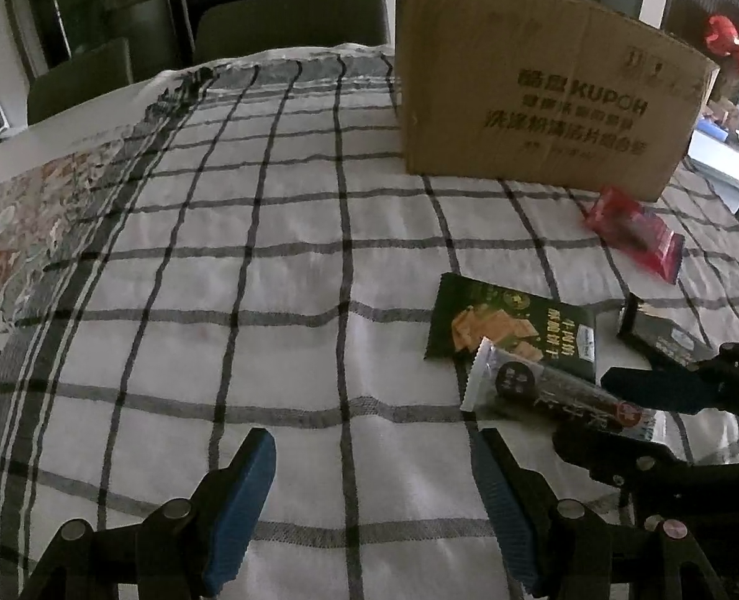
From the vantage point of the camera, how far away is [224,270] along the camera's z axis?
214mm

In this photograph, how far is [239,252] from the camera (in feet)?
0.731

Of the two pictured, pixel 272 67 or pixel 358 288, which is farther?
pixel 272 67

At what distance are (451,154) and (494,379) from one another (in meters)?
0.168

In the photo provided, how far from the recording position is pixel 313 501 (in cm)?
13.5

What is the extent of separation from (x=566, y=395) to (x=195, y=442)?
0.164 meters

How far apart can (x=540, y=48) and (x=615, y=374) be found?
191mm

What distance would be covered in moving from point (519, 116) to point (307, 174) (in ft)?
0.515

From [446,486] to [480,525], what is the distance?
22 millimetres

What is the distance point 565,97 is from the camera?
0.203 metres

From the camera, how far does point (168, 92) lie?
0.466 m

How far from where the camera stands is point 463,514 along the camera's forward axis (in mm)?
130

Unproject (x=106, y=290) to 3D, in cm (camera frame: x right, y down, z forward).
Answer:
(-17.4, -1.1, 21.0)

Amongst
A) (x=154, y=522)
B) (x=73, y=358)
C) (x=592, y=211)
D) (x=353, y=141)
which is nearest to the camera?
(x=154, y=522)

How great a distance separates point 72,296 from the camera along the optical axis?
209 millimetres

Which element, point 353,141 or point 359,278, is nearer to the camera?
point 359,278

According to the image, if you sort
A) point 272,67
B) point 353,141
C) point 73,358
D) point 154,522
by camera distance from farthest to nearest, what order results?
point 272,67, point 353,141, point 73,358, point 154,522

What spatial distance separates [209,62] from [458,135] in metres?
0.559

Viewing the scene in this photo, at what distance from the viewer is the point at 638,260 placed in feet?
0.710

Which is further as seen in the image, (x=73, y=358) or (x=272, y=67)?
(x=272, y=67)

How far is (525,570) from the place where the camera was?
0.060 metres

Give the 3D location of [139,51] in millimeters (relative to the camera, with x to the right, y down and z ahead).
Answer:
(-993, -1118, 1182)

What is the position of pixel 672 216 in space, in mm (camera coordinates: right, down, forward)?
(269, -83, 257)
